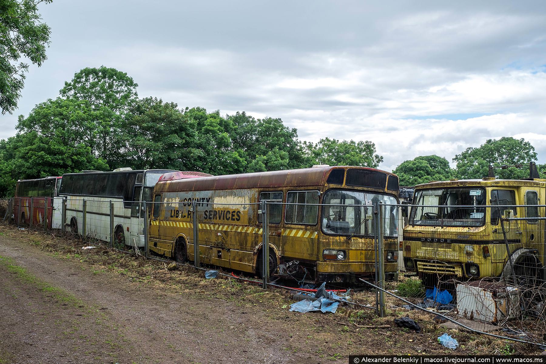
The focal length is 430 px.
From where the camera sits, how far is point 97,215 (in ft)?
62.0

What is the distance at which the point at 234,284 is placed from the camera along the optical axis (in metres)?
10.4

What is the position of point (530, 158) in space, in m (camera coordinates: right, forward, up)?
(35.35, 59.28, 3.22)

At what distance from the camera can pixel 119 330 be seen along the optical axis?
6.66m

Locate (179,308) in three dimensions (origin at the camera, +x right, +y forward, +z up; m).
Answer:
(-1.79, 8.22, -2.40)

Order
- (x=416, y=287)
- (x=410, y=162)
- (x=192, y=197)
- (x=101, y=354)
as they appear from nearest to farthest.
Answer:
(x=101, y=354), (x=416, y=287), (x=192, y=197), (x=410, y=162)

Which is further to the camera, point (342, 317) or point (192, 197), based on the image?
point (192, 197)

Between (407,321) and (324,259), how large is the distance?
2.58m

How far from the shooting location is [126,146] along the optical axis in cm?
3456

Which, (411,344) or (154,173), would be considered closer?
(411,344)

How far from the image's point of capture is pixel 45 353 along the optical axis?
5578mm

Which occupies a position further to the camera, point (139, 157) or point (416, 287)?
point (139, 157)

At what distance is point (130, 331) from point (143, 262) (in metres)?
7.28

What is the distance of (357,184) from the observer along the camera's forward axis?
990 centimetres

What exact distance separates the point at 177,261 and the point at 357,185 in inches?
285

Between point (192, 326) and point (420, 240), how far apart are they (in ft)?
16.1

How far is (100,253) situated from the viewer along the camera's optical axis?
1588 cm

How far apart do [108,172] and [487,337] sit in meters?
17.1

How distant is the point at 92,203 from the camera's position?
63.9 ft

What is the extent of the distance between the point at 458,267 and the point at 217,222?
6837 millimetres

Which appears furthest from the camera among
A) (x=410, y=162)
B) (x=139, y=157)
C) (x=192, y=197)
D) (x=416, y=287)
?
(x=410, y=162)

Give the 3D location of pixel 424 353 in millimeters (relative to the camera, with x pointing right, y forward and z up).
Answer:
(2001, 5707, -2265)

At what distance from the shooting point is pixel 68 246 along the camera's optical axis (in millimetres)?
17875
